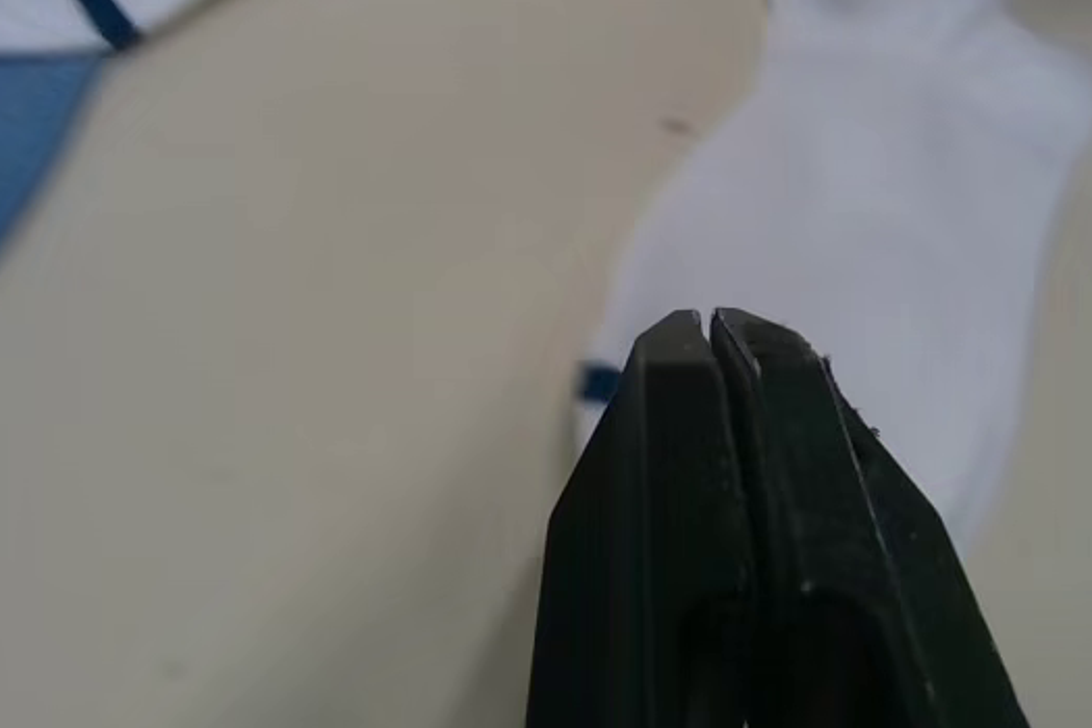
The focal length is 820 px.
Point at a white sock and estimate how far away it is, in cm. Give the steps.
Location: (868, 206)
Edge pixels: (722, 127), (1035, 283)
Span in pixels = sqrt((1035 - 722)**2 + (283 - 127)**2) = 350 px
True span ~ 7.6 cm
Depth = focal length * true span / span in pixels = 820 * 7.6 / 350 = 17.8 cm
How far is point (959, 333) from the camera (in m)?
0.157
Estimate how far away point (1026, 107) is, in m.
0.211
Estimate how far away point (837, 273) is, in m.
0.164
